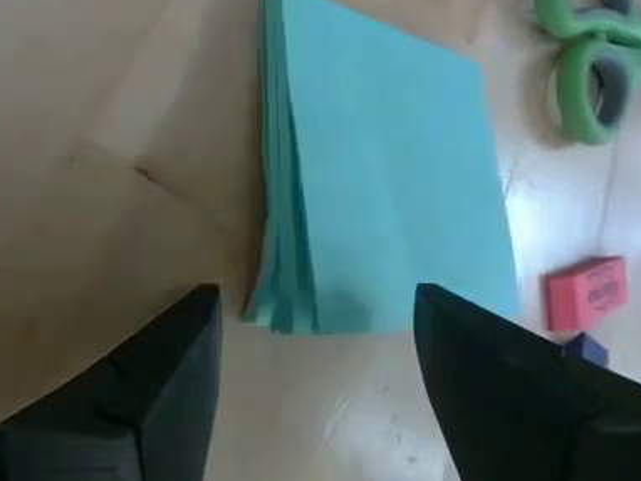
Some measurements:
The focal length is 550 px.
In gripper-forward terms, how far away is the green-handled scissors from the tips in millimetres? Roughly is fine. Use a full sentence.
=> Looking down the gripper's axis, the fingertips are behind the green-handled scissors by 122 millimetres.
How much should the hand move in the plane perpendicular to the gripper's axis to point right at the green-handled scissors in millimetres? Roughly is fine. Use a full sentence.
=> The gripper is lined up with the green-handled scissors once it moves 119 millimetres to the right and 39 millimetres up.
